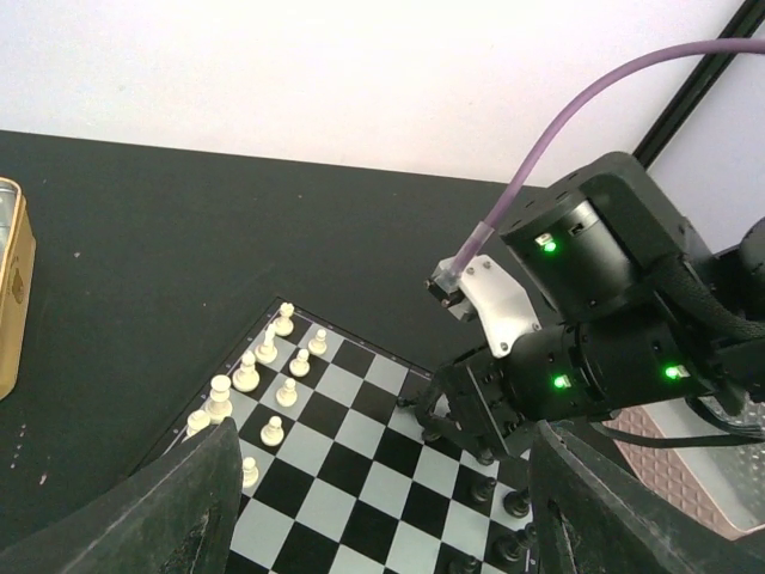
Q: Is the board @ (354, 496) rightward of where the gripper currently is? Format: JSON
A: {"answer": false}
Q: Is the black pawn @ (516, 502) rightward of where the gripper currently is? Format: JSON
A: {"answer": true}
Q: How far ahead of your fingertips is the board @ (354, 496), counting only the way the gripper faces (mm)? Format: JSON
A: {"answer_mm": 156}
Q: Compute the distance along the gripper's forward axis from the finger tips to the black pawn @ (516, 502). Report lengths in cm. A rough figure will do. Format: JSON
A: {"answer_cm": 17}
